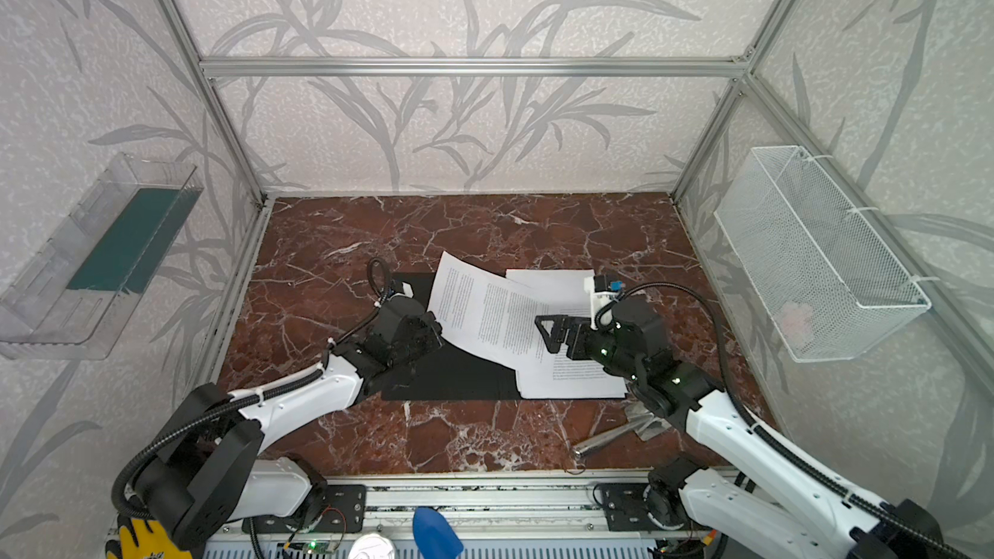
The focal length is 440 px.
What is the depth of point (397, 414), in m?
0.860
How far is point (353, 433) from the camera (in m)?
0.840
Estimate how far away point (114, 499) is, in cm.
40.8
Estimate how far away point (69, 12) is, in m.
0.659
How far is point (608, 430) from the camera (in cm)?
83.2
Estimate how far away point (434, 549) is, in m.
0.714
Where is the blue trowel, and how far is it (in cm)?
(439, 543), 71.9 cm
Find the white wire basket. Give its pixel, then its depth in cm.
(855, 301), 60.1 cm
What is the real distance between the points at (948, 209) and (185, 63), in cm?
132.7
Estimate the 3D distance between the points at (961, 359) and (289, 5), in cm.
119.3
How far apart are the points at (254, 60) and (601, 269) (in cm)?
93.2
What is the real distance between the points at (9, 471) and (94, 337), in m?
0.226
